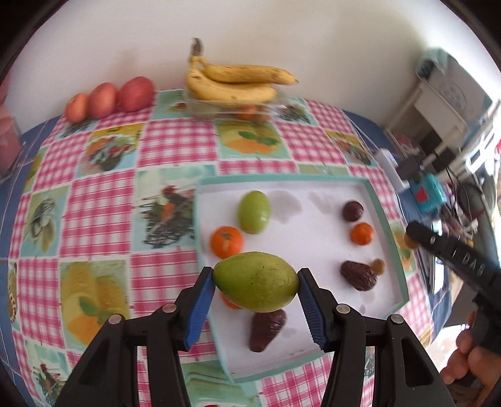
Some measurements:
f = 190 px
What's the green mango at (x=255, y=282)'s width, in millimeters?
48
Please give distance of the green mango at (x=255, y=282) from the small tan fruit at (x=379, y=265). Report lengths in millimeters.
234
How far away from the viewer does the checked tablecloth at (x=103, y=203) sit, in millimeters?
203
Which is nearer to us in this shot, the green mango at (x=255, y=282) or the white tray at (x=313, y=191)?
green mango
